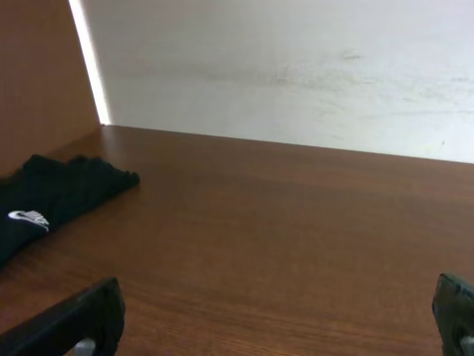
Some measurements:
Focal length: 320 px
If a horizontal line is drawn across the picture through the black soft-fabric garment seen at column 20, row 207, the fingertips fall below it.
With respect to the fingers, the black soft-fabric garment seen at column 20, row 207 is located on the left.
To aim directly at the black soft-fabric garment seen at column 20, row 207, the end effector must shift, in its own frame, down.
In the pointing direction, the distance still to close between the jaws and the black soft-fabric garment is 25.4 cm.
